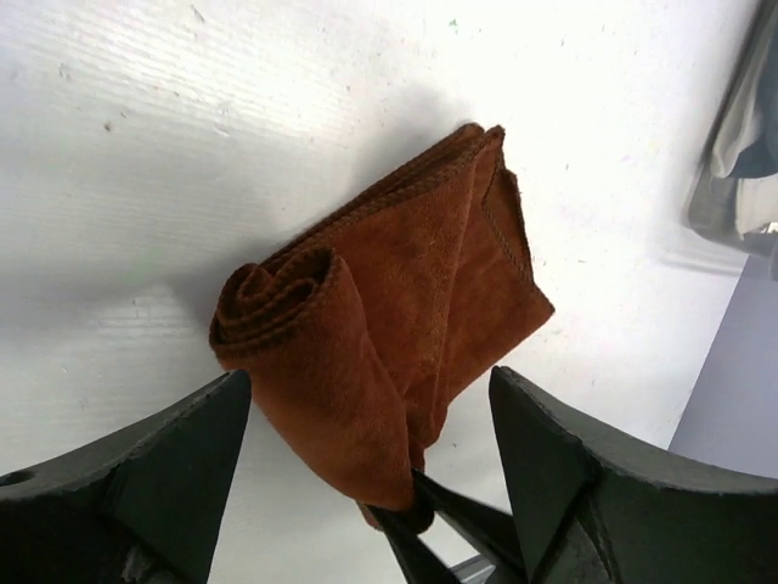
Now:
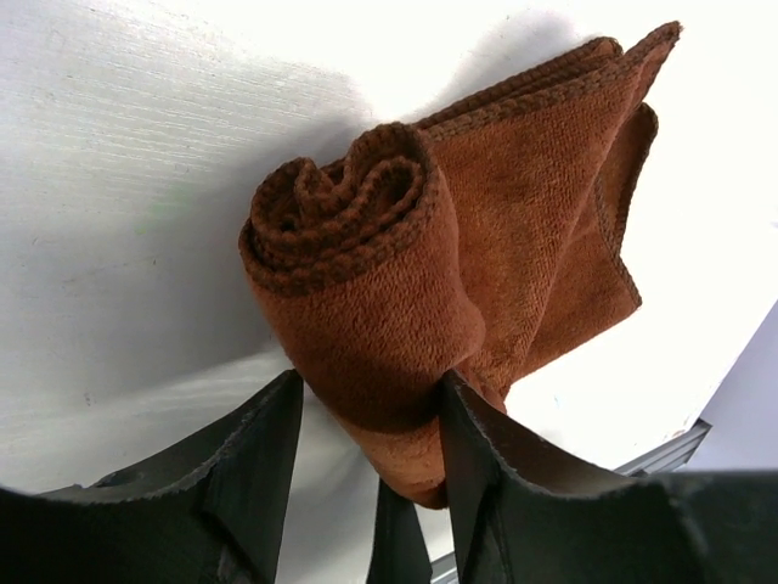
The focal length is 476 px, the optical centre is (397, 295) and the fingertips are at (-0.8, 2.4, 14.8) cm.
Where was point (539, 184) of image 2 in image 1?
[422, 245]
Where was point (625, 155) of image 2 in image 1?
[506, 201]
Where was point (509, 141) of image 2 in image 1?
[396, 220]
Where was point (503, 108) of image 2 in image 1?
[388, 199]
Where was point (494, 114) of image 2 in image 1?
[382, 204]
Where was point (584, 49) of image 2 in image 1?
[454, 135]
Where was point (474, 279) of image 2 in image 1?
[394, 317]
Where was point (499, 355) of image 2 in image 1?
[429, 371]
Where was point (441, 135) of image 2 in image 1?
[349, 221]
